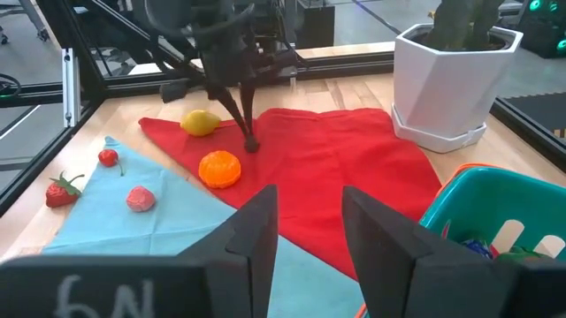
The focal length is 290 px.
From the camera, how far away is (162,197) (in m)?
0.362

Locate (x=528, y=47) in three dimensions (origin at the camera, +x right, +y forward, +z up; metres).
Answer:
(2.396, 2.760, 1.066)

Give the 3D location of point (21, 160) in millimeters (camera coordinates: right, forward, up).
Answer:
(-1733, 1893, -23)

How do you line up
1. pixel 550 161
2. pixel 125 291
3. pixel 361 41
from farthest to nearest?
pixel 361 41 > pixel 550 161 > pixel 125 291

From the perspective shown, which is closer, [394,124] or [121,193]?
[121,193]

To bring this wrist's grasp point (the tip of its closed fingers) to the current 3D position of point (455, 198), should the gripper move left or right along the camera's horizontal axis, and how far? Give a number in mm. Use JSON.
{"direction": "right", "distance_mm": 123}

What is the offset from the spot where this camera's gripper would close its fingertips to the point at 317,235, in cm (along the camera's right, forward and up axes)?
(2.8, 19.5, -6.5)

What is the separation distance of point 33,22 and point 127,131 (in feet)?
16.151

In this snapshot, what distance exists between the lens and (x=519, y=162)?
0.373 m

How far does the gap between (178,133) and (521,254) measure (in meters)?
0.450

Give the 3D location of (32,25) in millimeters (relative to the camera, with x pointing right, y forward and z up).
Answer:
(-3433, 3916, 1814)

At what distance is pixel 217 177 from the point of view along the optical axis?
361 millimetres

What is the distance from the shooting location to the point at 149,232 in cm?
32.1

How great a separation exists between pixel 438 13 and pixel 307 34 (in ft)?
7.343

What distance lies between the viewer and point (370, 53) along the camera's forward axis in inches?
25.36

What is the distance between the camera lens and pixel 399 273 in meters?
0.065

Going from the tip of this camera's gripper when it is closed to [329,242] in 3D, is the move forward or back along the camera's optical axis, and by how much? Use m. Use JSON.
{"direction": "forward", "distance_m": 0.187}

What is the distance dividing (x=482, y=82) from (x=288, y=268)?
0.303m

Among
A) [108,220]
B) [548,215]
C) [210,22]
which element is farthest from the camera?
[108,220]

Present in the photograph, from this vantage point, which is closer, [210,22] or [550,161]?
[210,22]

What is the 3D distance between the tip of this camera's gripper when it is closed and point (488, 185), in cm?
21.1

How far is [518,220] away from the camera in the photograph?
0.244 metres

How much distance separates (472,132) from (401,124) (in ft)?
0.303

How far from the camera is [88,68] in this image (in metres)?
0.569

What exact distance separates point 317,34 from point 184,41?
2348mm

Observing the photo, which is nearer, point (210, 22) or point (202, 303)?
point (202, 303)

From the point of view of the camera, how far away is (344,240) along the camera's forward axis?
11.70 inches
